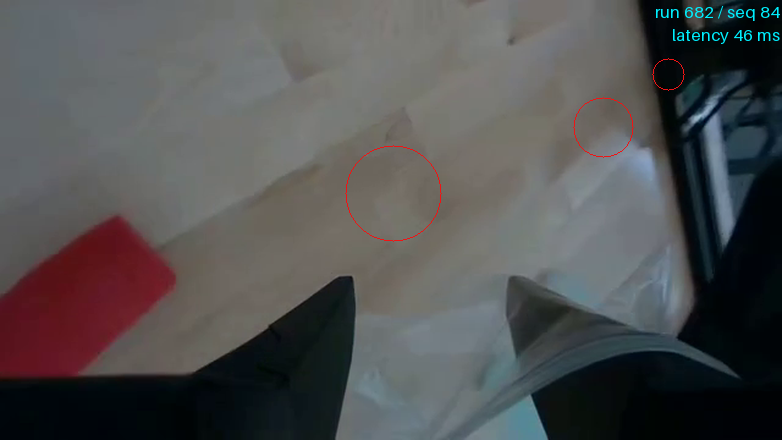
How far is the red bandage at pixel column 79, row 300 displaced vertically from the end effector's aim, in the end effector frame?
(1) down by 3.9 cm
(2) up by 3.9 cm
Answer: 1
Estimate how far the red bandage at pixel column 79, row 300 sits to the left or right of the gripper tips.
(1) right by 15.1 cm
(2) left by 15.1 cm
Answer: 2
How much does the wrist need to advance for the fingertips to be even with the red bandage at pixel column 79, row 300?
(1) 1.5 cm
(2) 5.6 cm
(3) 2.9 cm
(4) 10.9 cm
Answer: 2
